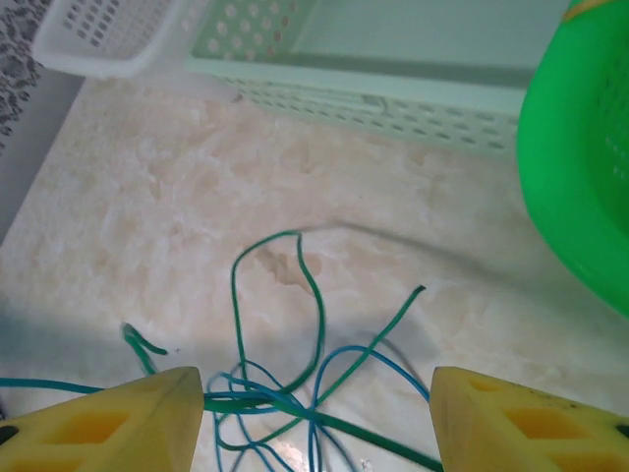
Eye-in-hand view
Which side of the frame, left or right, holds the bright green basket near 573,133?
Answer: right
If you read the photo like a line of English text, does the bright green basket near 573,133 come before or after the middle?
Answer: after
